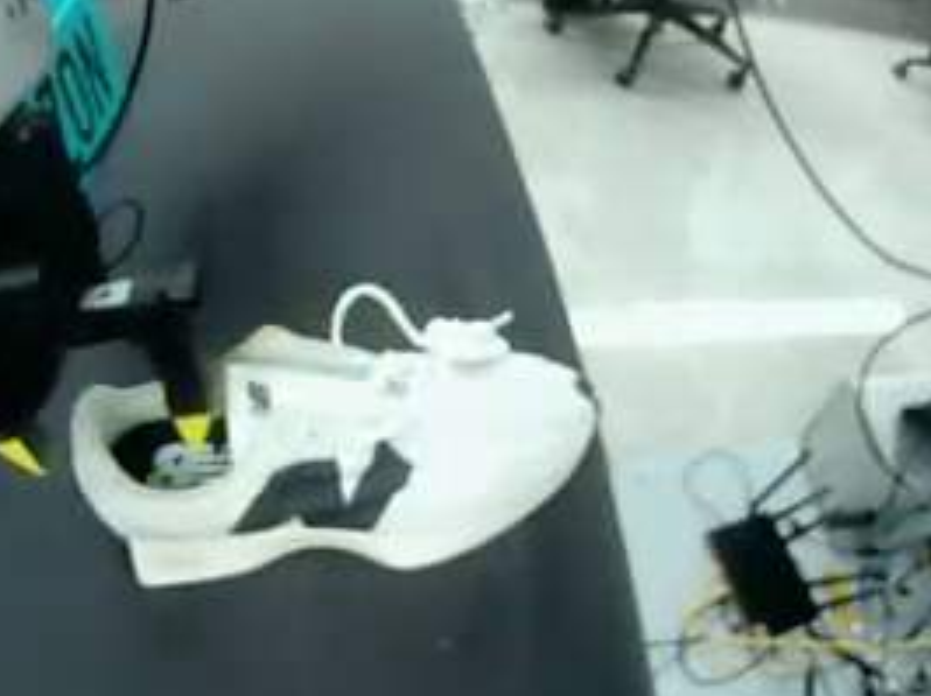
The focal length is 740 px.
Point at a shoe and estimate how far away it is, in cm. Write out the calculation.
Pixel: (397, 456)
Endpoints: (120, 534), (553, 364)
Span in pixels = √((553 - 120)² + (534 - 364)²) = 465 px
True span ≈ 25.5 cm
Depth = focal length × true span / span in pixels = 740 × 25.5 / 465 = 40.6 cm
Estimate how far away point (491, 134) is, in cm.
63.0
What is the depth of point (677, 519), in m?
1.127
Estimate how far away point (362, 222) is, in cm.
57.0
